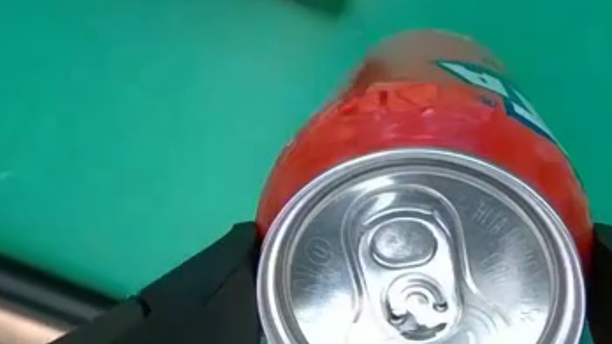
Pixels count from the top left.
The camera is separated from the spot at (x=101, y=116) by 311 mm.
The distance of the spot at (x=23, y=139) from the spot at (x=371, y=197) is about 274 mm.
The estimated depth of the spot at (x=371, y=197) from the camera is 93 mm.
The range offset of the spot at (x=229, y=83) beyond the spot at (x=394, y=230) is 208 mm.
The actual distance between the spot at (x=394, y=230) and the spot at (x=456, y=18) is close to 222 mm.
The Euclidean distance from the spot at (x=479, y=306) to the spot at (x=101, y=116) measures 261 mm.
Relative to the camera, the spot at (x=23, y=139) is deeper than the spot at (x=479, y=306) by 222 mm.
